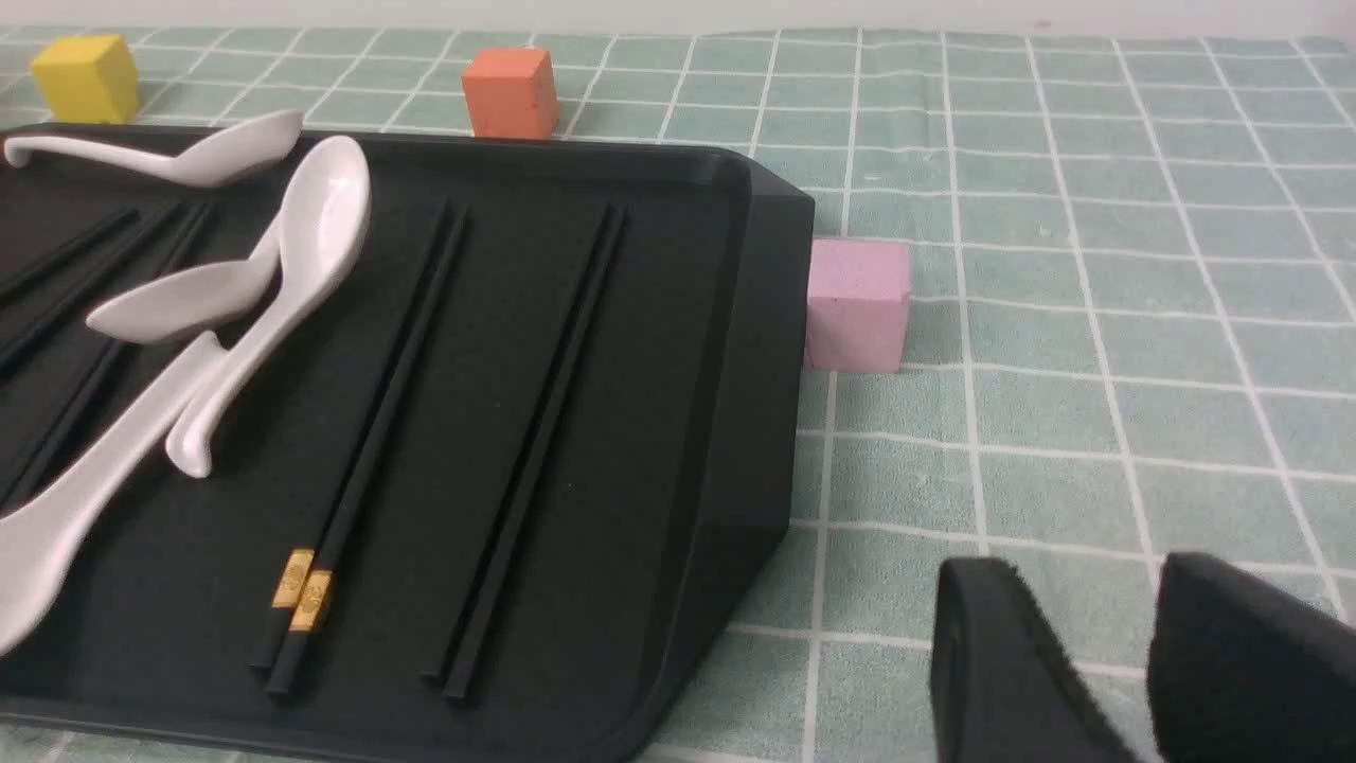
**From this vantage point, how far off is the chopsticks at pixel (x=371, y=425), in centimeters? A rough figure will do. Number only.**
35

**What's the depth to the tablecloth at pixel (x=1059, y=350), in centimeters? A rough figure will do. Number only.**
38

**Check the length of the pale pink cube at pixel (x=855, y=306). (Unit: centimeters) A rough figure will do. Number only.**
5

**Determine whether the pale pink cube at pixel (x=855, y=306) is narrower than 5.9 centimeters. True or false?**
true

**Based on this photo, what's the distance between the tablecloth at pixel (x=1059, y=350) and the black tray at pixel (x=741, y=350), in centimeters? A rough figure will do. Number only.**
13

